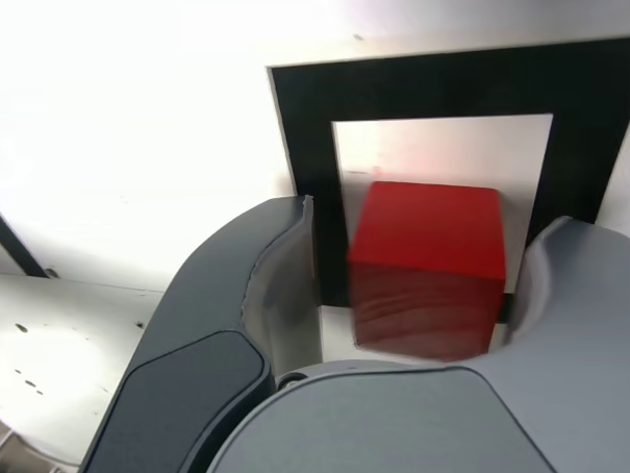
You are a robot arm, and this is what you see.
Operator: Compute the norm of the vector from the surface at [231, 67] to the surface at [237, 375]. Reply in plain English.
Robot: Going straight from the surface at [231, 67] to the surface at [237, 375] covers 96 millimeters.
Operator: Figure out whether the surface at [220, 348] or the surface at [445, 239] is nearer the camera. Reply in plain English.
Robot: Of the surface at [445, 239] and the surface at [220, 348], the camera is closer to the surface at [220, 348].
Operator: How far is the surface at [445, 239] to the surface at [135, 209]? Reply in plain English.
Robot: Going straight from the surface at [445, 239] to the surface at [135, 209] covers 134 millimeters.
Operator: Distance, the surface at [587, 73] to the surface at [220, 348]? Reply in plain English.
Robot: The straight-line distance between the surface at [587, 73] and the surface at [220, 348] is 109 millimeters.
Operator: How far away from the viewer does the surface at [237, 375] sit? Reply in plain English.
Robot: In camera coordinates, the surface at [237, 375] has a depth of 67 millimeters.
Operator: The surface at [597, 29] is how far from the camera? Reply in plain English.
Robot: Looking through the camera, the surface at [597, 29] is about 96 millimeters away.
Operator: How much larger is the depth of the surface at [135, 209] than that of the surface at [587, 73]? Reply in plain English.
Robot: The surface at [135, 209] sits deeper in the scene than the surface at [587, 73], by 77 millimeters.
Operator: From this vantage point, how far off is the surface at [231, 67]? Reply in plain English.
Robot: The surface at [231, 67] lies at roughly 125 millimeters from the camera.
